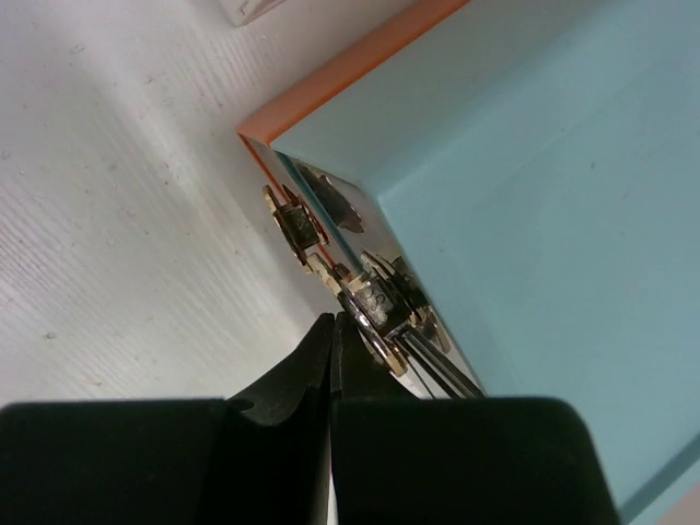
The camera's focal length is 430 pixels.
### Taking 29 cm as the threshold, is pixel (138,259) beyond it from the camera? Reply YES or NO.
NO.

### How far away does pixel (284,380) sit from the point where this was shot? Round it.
Roughly 9 cm from the viewpoint.

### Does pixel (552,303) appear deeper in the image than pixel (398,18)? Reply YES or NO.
NO.

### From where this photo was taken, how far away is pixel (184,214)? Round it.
That's 20 cm.

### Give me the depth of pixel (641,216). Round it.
Roughly 10 cm.

